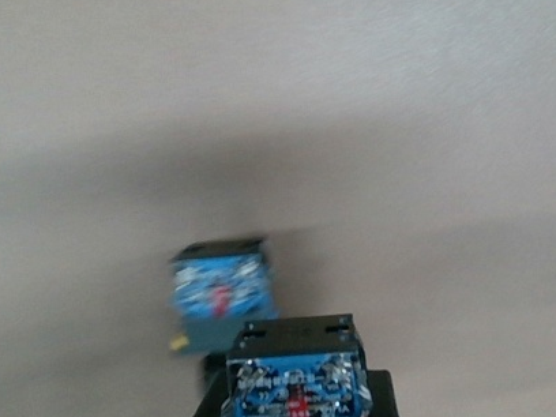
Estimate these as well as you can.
What's the camera depth reading for the point at (549,205), in millimetres? No need to be exact. Leave out the unit. 209
If I'm looking through this camera, how far away is the point at (146,350), in millimetres? No need to be exact. Leave out the unit. 241
what depth is the point at (217,278) at
(in millimetres) No need to be exact. Leave out the unit. 203
Tell me the distance from the viewpoint to the point at (506,300). (in millimetres) No need to be exact. Leave out the unit. 220
Distance between the point at (146,350) and the point at (522,138) please
(in millimetres) No need to be exact. Leave out the unit. 186
Compute the depth of the point at (81,72) in camera coordinates. (in millimetres) No need to be exact. Leave out the unit. 219
How much distance separates the camera from the point at (522,138), in millimetres? No need to be exact. Leave out the unit. 205
